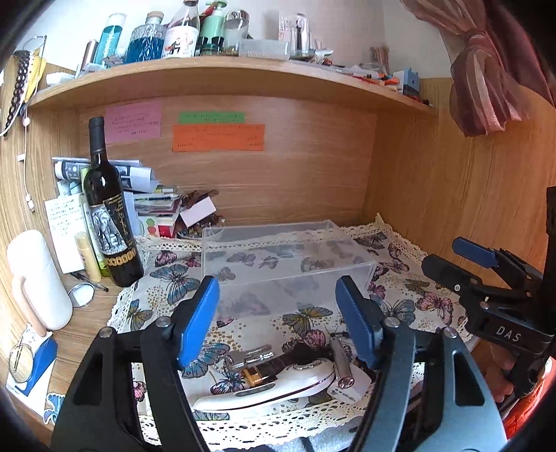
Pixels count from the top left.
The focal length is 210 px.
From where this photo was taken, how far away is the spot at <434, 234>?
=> 0.369 metres
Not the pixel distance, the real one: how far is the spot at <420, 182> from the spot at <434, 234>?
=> 0.120 metres
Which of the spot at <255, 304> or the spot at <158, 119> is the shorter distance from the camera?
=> The spot at <255, 304>
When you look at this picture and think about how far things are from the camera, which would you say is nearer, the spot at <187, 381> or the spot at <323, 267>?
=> The spot at <187, 381>
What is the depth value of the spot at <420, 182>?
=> 0.396 metres
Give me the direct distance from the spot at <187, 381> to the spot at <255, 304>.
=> 0.138 metres
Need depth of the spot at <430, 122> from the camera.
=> 0.335 metres
